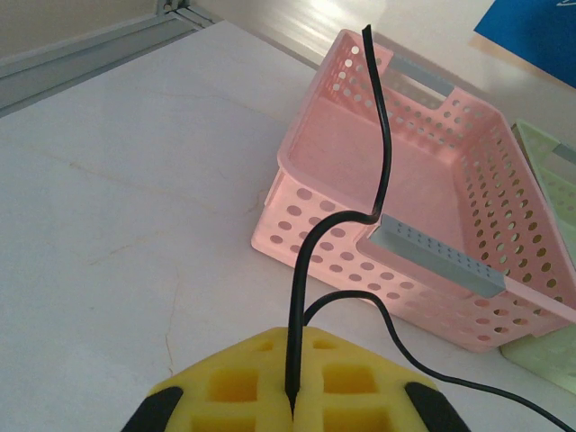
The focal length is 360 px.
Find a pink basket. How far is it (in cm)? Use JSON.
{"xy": [464, 189], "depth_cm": 39.3}
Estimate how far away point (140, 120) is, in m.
0.294
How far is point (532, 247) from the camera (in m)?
0.267
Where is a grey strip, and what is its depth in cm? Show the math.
Position in the image: (394, 236)
Edge pixels: (433, 271), (446, 245)
Apparent size = sqrt((446 - 433)^2 + (271 - 245)^2) = 29 px
Actual size ≈ 1.6 cm
Depth = focal length * actual size / apparent size = 360 * 1.6 / 29 = 19.9 cm
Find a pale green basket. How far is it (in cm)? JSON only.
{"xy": [549, 355], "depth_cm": 24.9}
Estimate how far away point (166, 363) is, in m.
0.182
